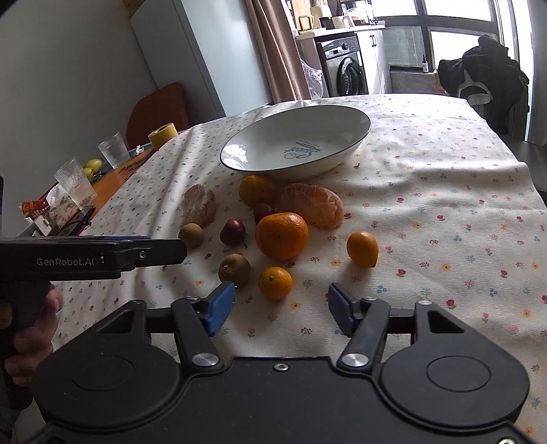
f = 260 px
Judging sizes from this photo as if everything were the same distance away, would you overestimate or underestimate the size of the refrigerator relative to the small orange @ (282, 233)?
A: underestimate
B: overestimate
A: underestimate

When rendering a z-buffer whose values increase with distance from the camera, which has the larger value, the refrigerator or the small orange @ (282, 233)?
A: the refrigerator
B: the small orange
A: the refrigerator

